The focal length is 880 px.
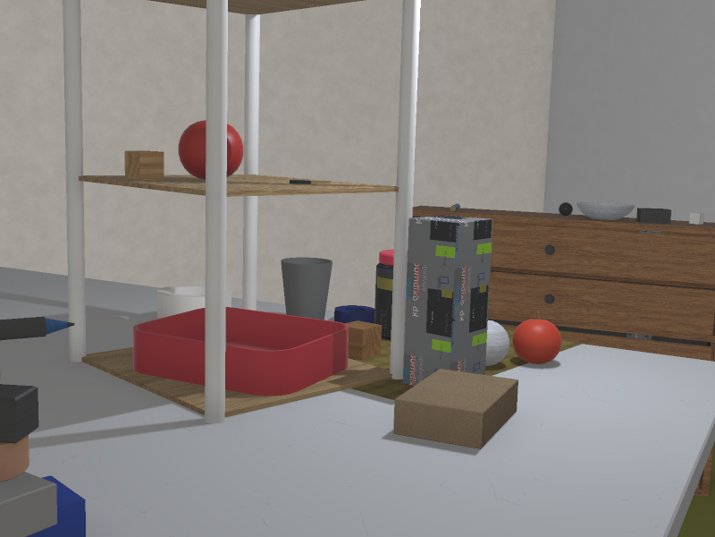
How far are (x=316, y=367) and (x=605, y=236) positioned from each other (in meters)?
1.573

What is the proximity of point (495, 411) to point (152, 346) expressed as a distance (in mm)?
395

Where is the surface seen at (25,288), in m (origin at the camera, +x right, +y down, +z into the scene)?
(-0.582, 0.035, 1.545)

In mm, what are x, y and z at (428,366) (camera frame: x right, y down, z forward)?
(80, 110, 987)

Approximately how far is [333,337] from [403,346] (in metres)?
0.082

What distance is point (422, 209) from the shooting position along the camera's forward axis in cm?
264.0

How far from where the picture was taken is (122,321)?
1.299 metres

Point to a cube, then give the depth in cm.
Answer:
(364, 340), 111.2 cm

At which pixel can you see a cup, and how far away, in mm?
(306, 285), 1263 mm

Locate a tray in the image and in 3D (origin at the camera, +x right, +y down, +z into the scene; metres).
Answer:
(242, 362), at (-0.122, 0.099, 0.934)

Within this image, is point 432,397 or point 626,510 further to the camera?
point 432,397

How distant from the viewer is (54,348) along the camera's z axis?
1.128 meters

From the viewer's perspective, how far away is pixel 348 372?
1.032 meters

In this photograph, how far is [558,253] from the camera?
242.5 cm

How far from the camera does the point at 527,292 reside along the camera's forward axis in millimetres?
2515

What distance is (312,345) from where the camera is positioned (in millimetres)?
969

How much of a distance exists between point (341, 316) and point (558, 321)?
4.349ft

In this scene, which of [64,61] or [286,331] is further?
[286,331]

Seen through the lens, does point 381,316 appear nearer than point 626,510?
No

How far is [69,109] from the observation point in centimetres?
102.2
